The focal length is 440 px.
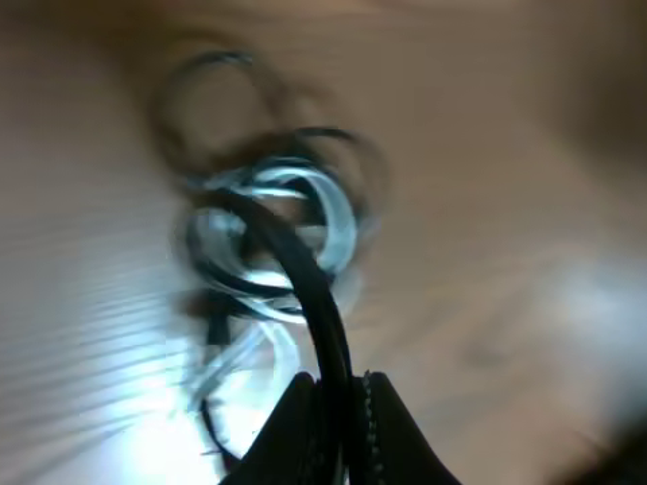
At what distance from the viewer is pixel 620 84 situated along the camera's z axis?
1.083 feet

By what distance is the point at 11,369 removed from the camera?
196 mm

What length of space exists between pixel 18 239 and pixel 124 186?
0.05m

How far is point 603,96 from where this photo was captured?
0.32 m

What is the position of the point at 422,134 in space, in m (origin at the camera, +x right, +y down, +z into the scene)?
(0.060, -0.066, 0.263)

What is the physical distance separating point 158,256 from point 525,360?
0.912ft

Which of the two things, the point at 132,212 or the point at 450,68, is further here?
the point at 450,68

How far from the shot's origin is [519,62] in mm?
286

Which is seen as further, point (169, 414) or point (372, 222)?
point (372, 222)

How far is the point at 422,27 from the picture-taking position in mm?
252

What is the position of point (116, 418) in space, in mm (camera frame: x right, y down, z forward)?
(-101, 86, 217)

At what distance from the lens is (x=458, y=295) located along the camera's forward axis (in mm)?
296

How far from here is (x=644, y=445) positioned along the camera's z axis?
1.293 ft

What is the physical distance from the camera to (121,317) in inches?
8.29

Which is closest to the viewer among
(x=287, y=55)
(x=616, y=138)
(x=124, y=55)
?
(x=124, y=55)

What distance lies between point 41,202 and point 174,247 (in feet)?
0.19

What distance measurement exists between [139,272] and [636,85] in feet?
1.27

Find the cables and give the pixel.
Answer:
[271,236]
